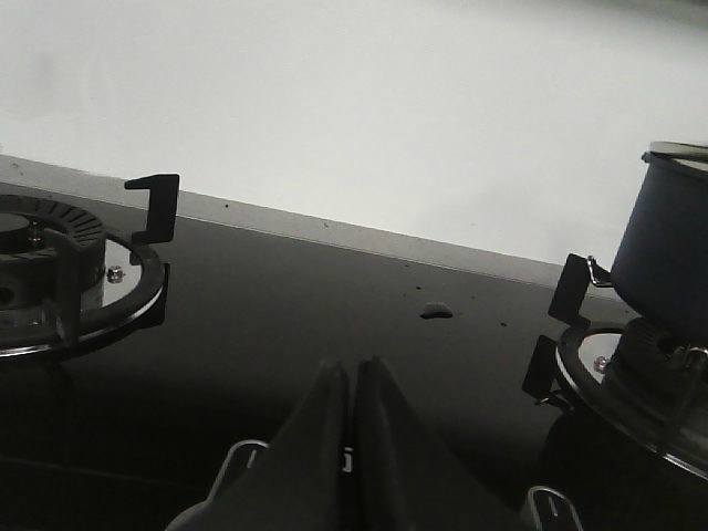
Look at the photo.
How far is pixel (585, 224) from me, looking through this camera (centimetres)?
58cm
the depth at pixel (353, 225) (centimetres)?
58cm
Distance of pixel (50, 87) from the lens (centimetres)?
53cm
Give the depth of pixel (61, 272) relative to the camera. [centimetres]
26cm
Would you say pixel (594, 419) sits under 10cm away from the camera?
no
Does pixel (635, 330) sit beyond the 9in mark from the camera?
yes
